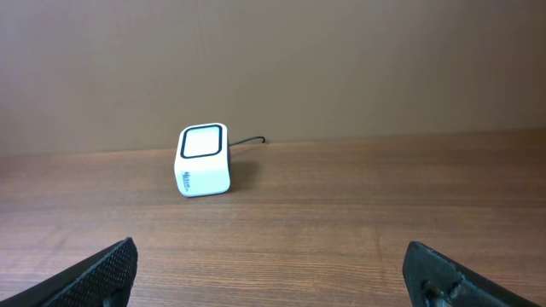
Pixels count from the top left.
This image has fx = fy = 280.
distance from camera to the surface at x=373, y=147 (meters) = 0.560
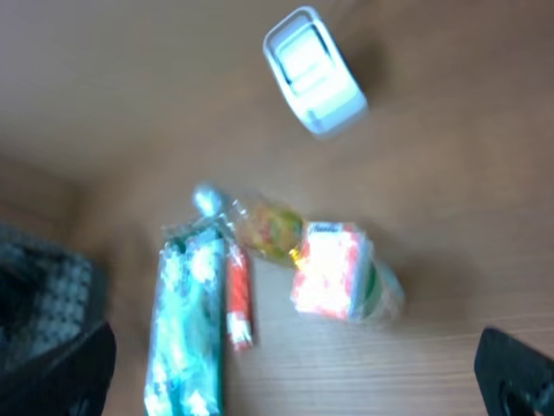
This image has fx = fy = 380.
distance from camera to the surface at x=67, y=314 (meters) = 0.686
